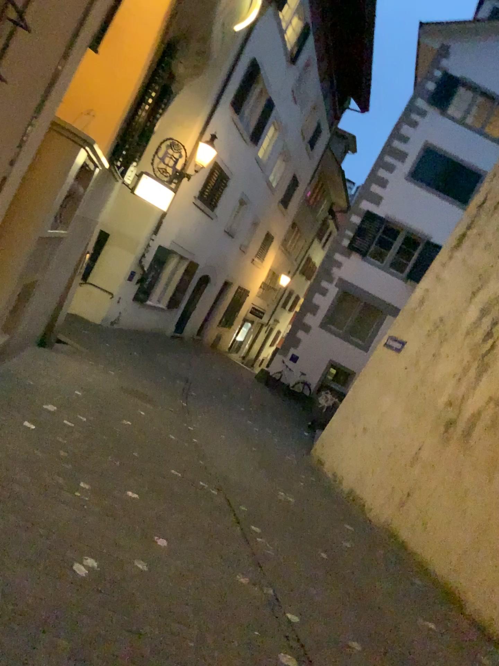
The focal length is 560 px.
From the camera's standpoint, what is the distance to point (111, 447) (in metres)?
4.87

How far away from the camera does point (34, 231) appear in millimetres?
4531

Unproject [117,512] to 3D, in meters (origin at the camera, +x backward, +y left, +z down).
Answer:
(-3.57, 0.85, 1.20)

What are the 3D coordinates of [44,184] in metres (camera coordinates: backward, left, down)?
(-4.33, 1.60, -1.10)

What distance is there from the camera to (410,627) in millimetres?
4078

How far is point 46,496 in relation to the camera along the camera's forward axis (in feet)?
10.6

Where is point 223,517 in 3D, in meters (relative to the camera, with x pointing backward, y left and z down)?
(-4.66, 0.21, 1.61)

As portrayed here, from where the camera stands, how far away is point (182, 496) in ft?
15.1

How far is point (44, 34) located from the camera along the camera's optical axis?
2385mm

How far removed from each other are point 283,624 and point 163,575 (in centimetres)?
77

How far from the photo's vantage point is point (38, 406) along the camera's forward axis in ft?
16.1

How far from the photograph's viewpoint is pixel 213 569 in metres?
3.47

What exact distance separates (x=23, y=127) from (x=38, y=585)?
2018mm

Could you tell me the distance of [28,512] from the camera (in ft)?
9.59
